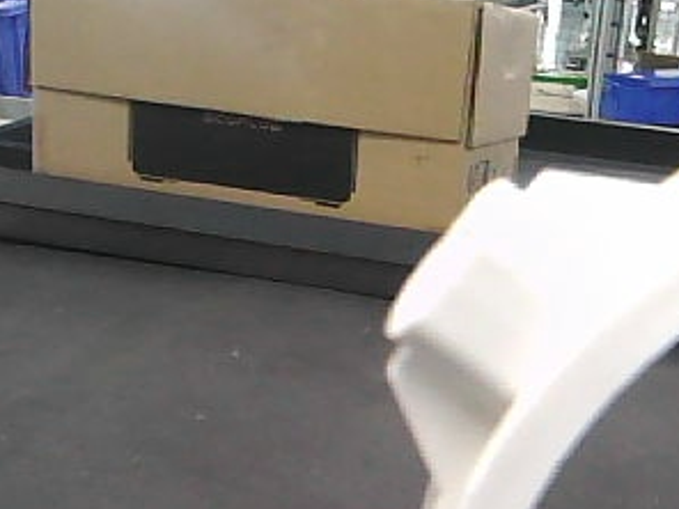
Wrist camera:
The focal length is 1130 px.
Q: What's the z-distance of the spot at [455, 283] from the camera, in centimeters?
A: 9 centimeters
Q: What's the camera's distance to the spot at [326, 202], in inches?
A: 44 inches
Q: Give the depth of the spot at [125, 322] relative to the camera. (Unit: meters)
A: 1.03 meters
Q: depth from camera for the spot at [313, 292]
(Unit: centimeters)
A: 111 centimeters
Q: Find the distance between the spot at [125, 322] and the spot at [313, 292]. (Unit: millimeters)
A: 184 millimeters
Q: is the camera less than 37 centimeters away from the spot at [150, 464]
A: No
